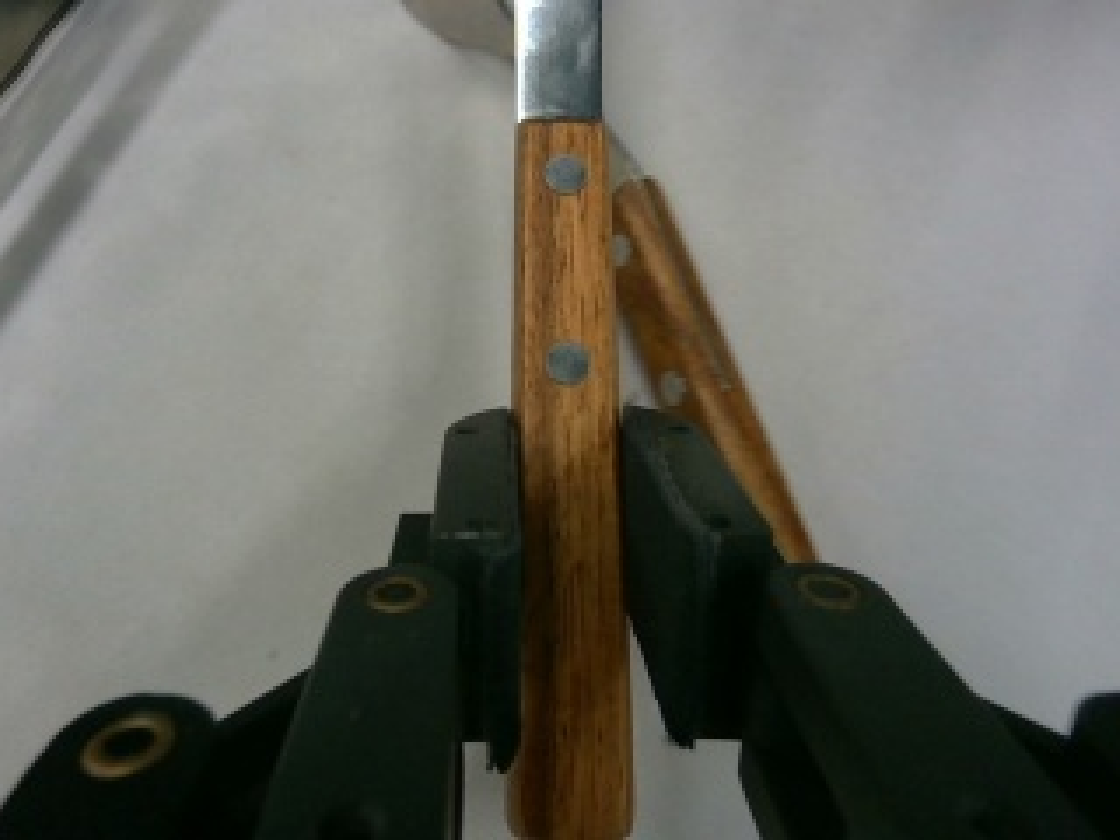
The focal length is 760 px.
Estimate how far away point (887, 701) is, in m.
0.05
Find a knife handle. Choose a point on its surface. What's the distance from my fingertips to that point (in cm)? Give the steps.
Where the fingertips would meet: at (568, 470), depth ≈ 11.4 cm
Knife handle: at (677, 334), depth ≈ 12.5 cm
Ahead = object depth - fingertip depth = 12.5 - 11.4 = 1.1 cm
Right of the fingertips ≈ 1.9 cm
Down from the fingertips ≈ -2.2 cm
Straight-line distance = sqrt(ahead^2 + right^2 + down^2) = sqrt(1.1^2 + 1.9^2 + (-2.2)^2) = 3.1 cm
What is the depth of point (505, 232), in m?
0.14
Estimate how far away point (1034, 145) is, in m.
0.15
